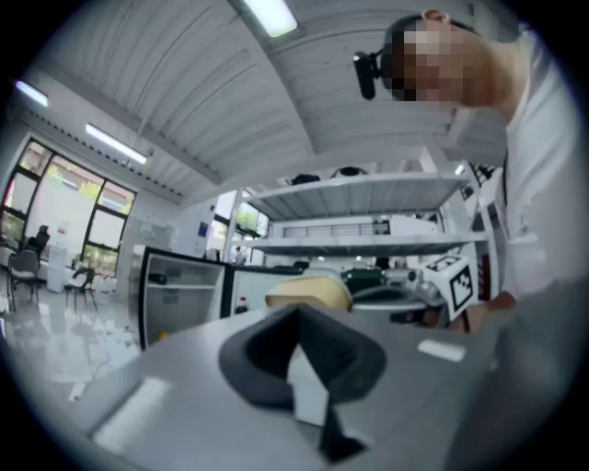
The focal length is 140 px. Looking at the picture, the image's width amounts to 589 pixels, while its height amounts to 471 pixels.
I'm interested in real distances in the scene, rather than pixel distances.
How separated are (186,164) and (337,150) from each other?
2.389 meters

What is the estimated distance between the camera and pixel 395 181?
0.769m

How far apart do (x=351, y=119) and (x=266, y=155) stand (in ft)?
4.364

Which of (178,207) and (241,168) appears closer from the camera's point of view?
(241,168)

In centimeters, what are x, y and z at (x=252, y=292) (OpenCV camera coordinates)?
(-22.2, 30.3, 67.6)

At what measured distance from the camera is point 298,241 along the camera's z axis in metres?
0.900

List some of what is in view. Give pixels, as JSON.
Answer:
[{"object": "container", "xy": [309, 292]}]

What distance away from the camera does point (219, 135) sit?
5.201ft

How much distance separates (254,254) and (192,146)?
383.3 centimetres

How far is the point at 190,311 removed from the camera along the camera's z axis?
2.111 feet

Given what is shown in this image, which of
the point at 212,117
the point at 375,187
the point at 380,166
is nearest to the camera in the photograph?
the point at 375,187

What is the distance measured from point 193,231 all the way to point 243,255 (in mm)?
2007

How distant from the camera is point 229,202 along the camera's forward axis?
4673mm

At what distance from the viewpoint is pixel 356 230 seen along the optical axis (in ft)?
17.762

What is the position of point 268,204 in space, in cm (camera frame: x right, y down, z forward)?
(-26.7, -30.1, 133.8)

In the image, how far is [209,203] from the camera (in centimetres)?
403.0

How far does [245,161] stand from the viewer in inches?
83.85

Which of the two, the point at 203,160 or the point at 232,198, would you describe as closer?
the point at 203,160
